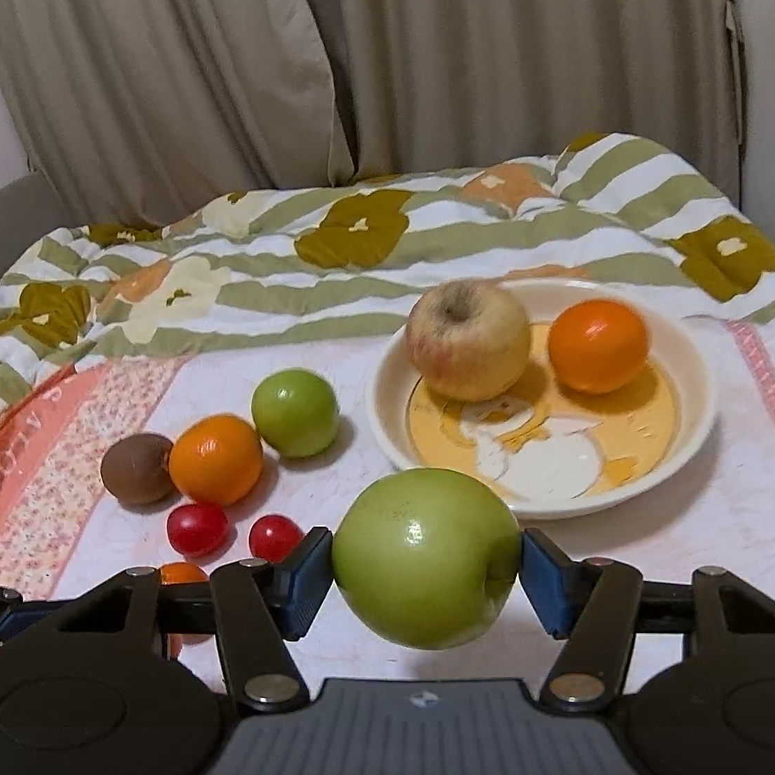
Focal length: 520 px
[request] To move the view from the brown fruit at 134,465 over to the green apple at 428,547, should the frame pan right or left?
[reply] right
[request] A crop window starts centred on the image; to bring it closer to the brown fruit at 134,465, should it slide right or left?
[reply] left
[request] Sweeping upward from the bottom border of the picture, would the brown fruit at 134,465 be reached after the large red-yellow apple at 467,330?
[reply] no
